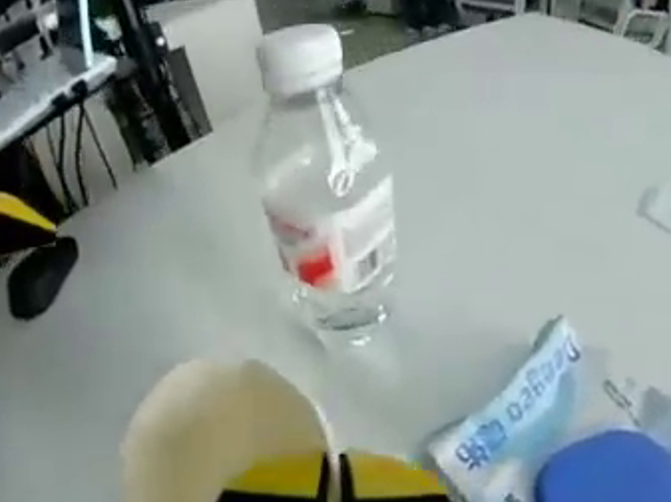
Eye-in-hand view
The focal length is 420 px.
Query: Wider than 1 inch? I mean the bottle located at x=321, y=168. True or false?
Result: True
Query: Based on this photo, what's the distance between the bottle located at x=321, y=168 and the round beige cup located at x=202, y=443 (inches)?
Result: 4.3 inches
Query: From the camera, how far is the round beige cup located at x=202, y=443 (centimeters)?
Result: 11.7 centimeters
